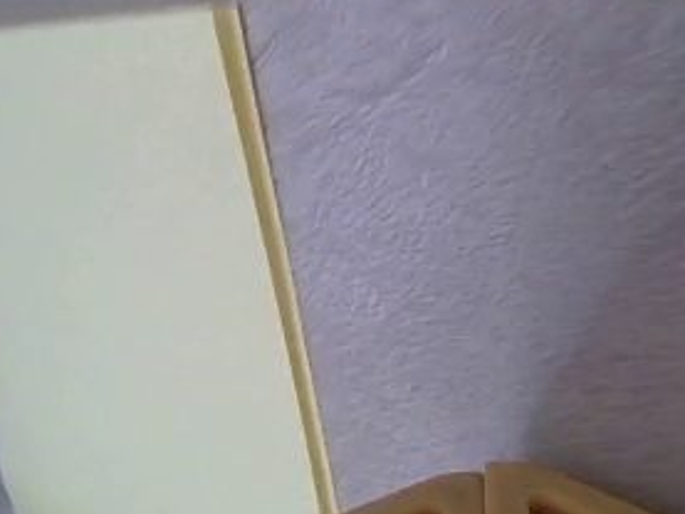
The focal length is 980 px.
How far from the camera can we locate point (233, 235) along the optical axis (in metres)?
0.12

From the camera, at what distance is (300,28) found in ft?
0.33

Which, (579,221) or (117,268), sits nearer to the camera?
(579,221)

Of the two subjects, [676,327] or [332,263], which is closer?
[676,327]

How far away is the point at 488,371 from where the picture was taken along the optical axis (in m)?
0.10

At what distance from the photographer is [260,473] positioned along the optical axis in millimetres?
135

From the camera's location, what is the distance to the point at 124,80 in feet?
0.42

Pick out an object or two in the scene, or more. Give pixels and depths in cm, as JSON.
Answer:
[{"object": "sheet", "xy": [95, 265], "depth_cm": 15.2}]

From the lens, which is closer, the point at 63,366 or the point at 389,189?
the point at 389,189

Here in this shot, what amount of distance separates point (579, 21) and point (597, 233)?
0.059 feet

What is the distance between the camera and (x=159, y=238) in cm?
13.5

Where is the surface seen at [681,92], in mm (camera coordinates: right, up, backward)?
(25, 12, -69)

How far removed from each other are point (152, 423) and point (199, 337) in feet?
0.09

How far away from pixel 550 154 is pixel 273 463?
0.222 feet

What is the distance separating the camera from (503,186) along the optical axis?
0.282 ft

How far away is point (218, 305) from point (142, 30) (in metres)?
0.04

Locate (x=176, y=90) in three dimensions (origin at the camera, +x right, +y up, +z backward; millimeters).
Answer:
(-20, 20, -120)

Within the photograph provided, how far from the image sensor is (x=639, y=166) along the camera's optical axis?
0.243 feet
